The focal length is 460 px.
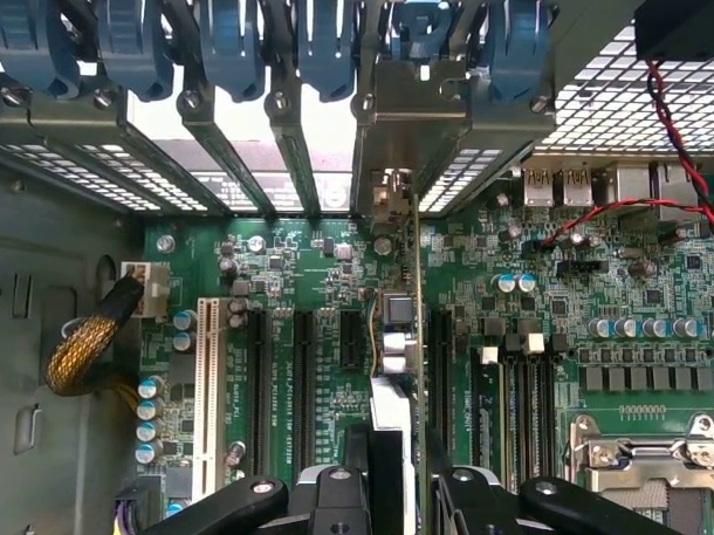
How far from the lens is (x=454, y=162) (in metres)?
0.135

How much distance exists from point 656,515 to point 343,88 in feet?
0.757

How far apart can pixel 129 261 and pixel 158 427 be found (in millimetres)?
76

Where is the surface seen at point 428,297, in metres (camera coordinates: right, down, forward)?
(0.034, 0.014, 0.215)

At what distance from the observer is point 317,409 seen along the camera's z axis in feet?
0.685

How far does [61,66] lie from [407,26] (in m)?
0.075

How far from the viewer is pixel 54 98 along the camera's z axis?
103 mm

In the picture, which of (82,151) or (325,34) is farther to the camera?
(82,151)

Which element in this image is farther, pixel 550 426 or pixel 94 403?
pixel 550 426

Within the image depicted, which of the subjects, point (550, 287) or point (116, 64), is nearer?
point (116, 64)

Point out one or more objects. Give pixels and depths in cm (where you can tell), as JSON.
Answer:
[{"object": "CPU socket", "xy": [650, 461], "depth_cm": 20.5}, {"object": "gpu", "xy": [395, 334]}, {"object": "braided yellow cable", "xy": [89, 345]}, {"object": "green motherboard", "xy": [323, 251], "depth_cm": 21.5}]

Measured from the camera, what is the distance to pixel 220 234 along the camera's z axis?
0.704 feet

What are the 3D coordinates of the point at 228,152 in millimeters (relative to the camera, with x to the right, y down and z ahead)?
(-36, -32, 129)

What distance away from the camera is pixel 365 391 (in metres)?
0.211

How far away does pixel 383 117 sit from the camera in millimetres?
108

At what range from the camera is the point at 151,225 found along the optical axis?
21.3cm

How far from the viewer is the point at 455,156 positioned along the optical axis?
0.419 ft

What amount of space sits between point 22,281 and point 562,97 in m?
0.177
